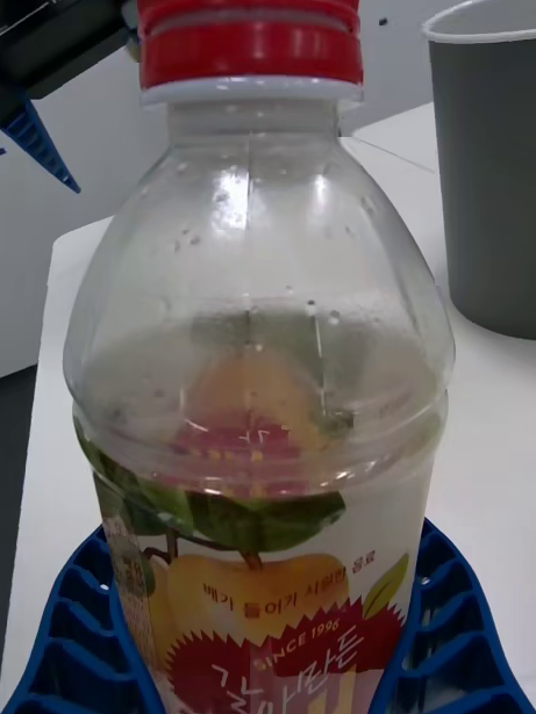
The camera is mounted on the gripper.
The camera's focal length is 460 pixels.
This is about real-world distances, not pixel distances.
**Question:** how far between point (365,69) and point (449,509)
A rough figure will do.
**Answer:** around 1.6 meters

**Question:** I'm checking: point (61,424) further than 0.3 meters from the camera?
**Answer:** yes

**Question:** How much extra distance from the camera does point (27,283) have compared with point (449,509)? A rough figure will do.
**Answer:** around 1.4 meters

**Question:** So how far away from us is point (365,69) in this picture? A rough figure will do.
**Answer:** around 1.5 meters

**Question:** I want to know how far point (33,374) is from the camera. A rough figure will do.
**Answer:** around 1.9 meters

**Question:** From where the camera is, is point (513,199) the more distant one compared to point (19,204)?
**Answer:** no

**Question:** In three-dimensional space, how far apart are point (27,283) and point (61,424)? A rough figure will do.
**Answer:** around 1.5 meters

